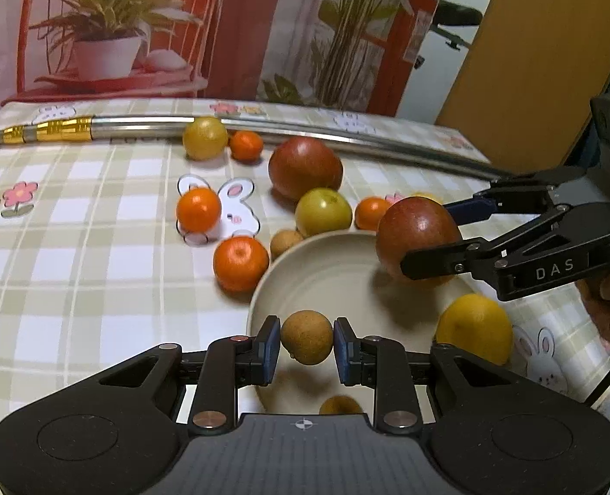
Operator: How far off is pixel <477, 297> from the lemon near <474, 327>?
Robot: About 26 mm
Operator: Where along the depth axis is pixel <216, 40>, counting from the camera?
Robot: About 536 mm
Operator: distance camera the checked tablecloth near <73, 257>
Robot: About 202 mm
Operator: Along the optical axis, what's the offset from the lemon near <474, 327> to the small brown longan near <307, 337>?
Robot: About -45 mm
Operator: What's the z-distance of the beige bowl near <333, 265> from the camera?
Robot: About 248 mm
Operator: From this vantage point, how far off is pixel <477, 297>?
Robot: About 205 mm
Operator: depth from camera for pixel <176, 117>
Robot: About 327 mm
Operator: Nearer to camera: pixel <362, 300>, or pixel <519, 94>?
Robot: Pixel <362, 300>
